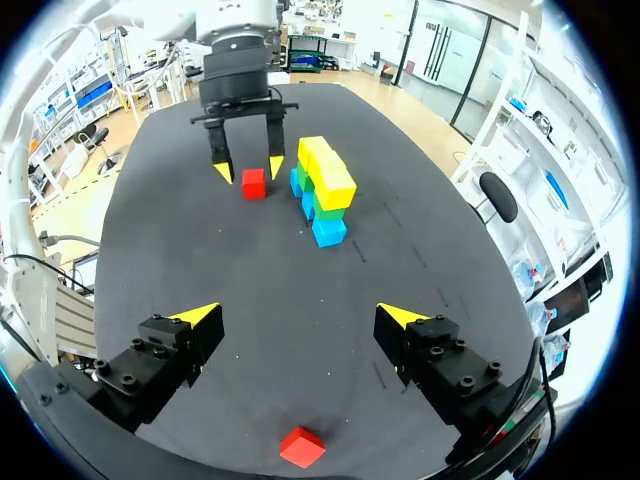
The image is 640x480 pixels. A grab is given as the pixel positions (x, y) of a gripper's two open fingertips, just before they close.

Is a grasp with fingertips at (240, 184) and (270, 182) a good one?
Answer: Yes

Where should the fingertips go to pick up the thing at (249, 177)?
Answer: [[237, 188], [272, 186]]

